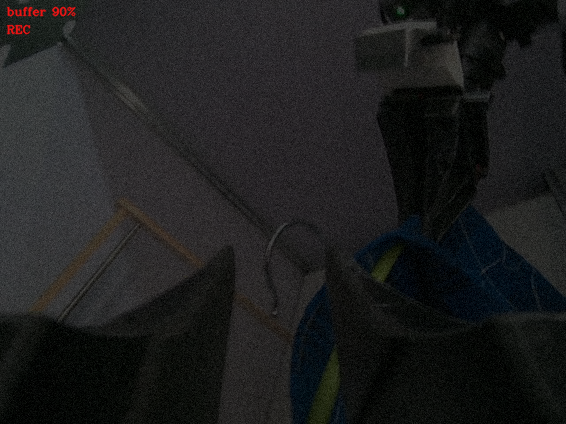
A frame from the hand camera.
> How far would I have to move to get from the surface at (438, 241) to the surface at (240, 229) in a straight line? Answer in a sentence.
They're about 81.5 cm apart.
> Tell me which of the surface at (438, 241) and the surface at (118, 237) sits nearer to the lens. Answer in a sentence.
That's the surface at (438, 241).
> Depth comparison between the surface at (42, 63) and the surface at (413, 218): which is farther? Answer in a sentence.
The surface at (42, 63) sits farther back.
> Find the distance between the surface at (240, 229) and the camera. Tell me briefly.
Somewhere near 105.4 cm.
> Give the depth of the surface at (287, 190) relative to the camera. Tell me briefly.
About 99.8 cm.
